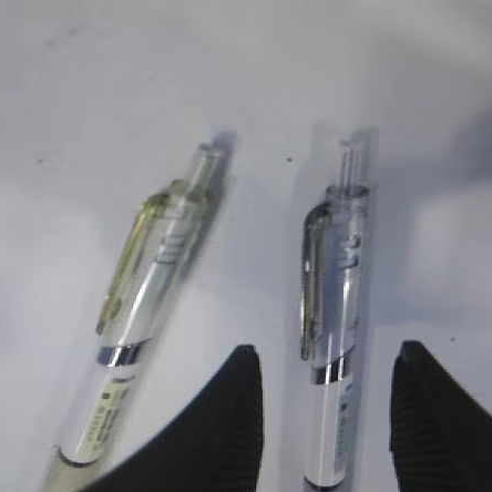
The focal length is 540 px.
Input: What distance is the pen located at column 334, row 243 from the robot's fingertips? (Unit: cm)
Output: 3 cm
